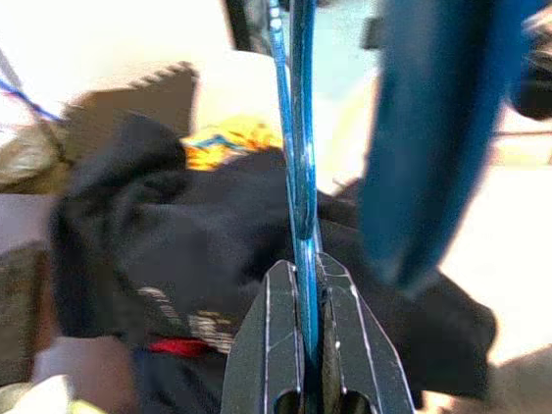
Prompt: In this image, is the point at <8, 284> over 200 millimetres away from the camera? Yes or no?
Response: yes

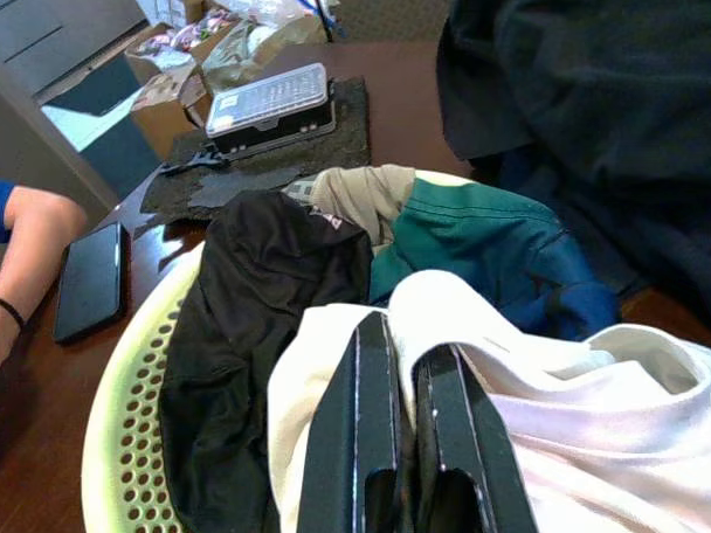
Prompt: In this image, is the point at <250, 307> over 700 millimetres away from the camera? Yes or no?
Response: no

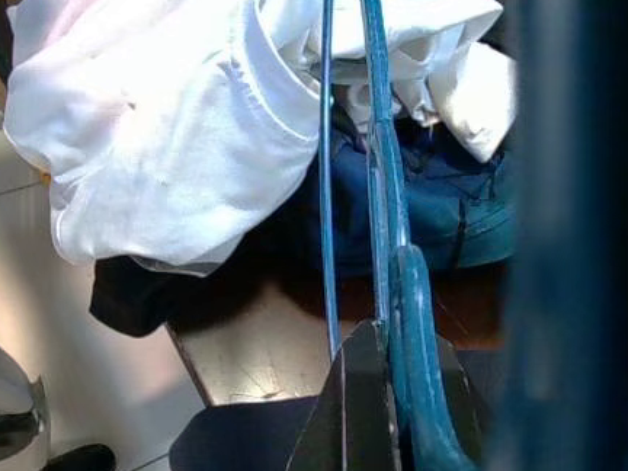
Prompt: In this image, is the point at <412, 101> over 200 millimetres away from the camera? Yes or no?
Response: yes

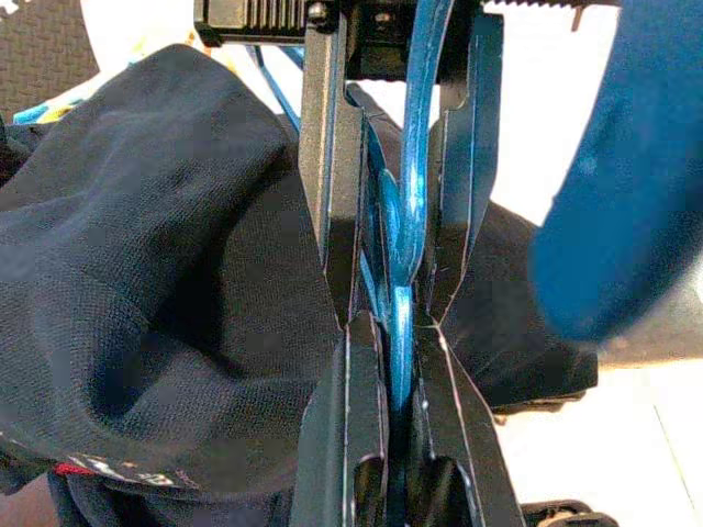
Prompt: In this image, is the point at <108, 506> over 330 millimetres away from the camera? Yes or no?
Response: no

